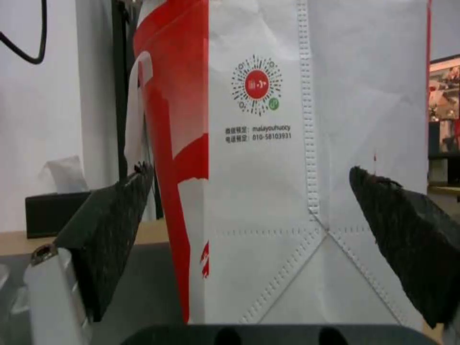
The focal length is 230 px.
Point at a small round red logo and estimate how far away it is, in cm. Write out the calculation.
Position in the image: (256, 83)
Edge pixels: (245, 84), (269, 84)
Size in the image = 269 - 245 = 24 px
Physical size ≈ 2.2 cm
Depth = focal length · physical size / size in the image = 230 · 2.2 / 24 = 21.1 cm
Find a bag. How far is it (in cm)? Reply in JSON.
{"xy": [270, 96], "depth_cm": 20.8}
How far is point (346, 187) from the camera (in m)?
0.20
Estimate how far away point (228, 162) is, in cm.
20.1
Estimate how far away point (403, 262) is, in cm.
8.6
